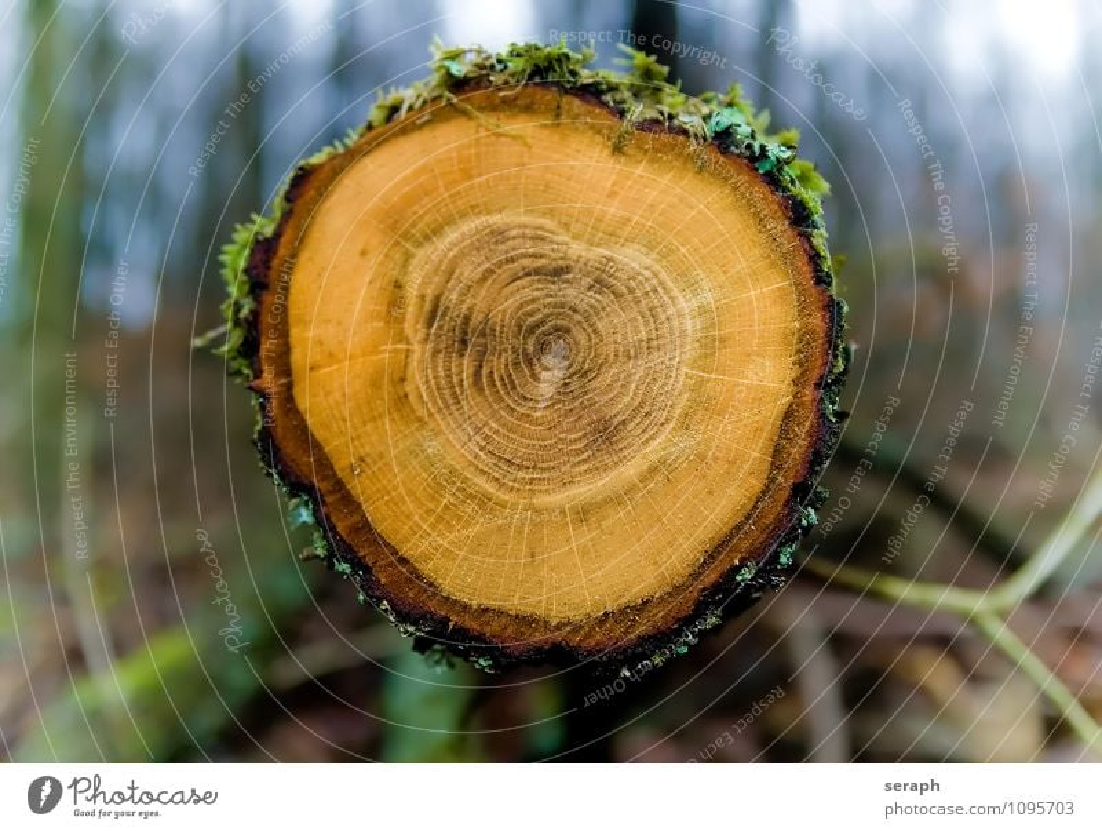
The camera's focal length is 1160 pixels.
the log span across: 170 millimetres
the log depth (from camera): 320 millimetres
